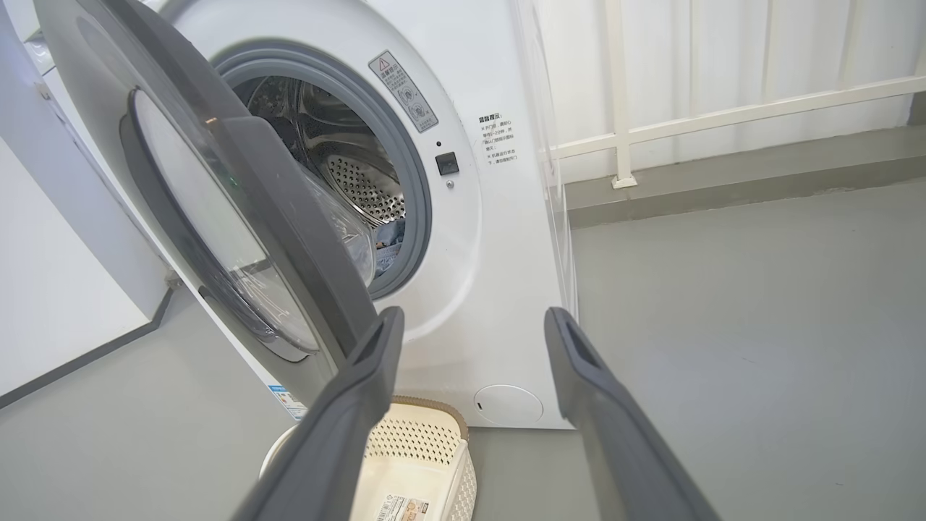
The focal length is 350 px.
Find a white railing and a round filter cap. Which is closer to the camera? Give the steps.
White railing: at (724, 116), depth ≈ 94.2 cm
Round filter cap: at (508, 404), depth ≈ 50.7 cm
Compare the depths: 50.7 < 94.2
Closer: round filter cap
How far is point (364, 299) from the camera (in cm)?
20.7
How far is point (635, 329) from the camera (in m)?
0.686
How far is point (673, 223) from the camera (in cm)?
99.5
